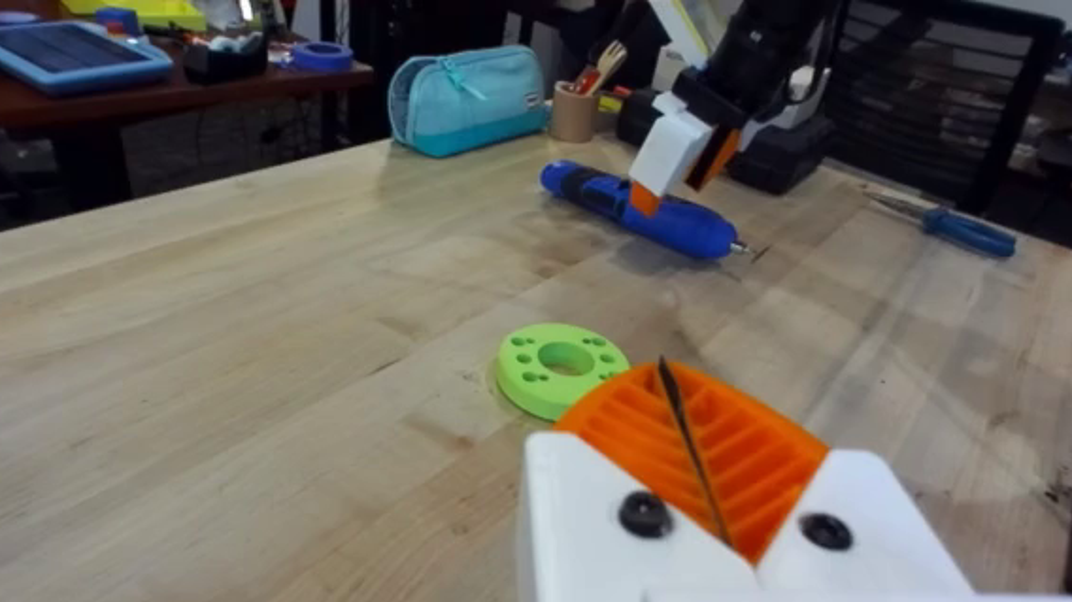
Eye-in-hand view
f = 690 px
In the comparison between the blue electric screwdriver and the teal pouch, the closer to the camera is the blue electric screwdriver.
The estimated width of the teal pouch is four inches.
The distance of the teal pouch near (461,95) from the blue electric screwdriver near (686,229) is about eleven inches.
